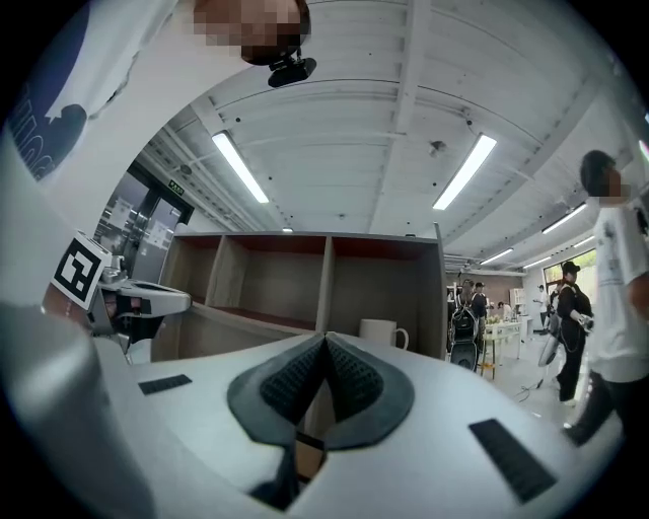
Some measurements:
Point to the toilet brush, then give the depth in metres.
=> No toilet brush in view
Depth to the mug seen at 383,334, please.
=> 0.28 m
